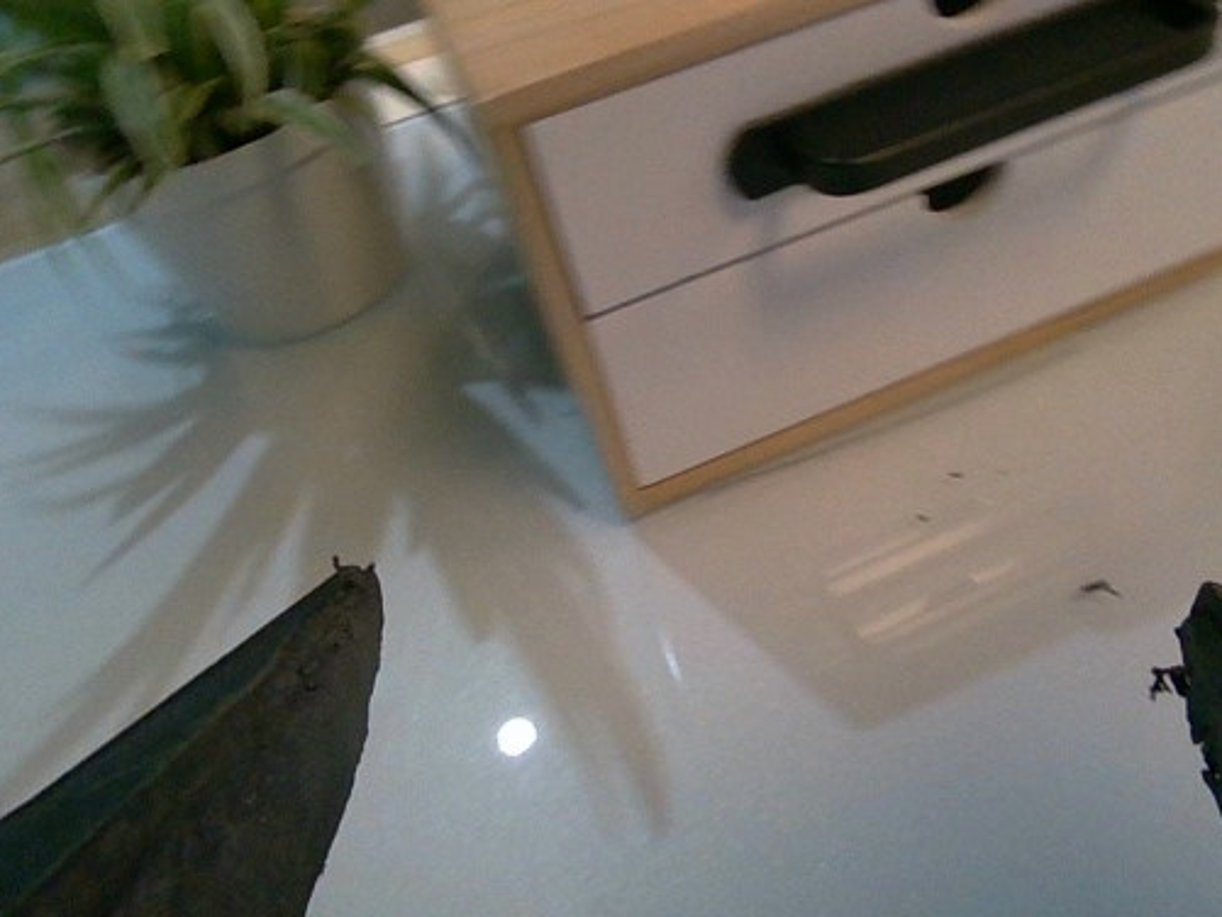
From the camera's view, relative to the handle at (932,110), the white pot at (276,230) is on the left.
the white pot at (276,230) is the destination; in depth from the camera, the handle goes farther
